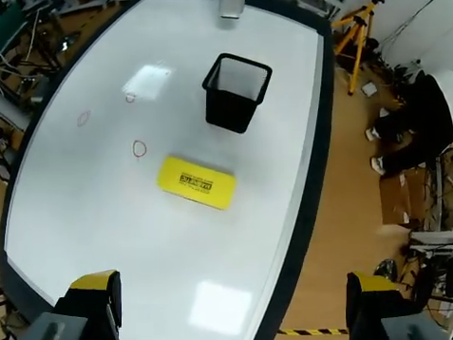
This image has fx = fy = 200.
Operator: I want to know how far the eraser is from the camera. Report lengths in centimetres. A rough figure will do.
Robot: 27 centimeters
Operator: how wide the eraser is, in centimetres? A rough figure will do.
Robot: 5 centimeters
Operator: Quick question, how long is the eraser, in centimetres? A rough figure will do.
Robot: 11 centimeters
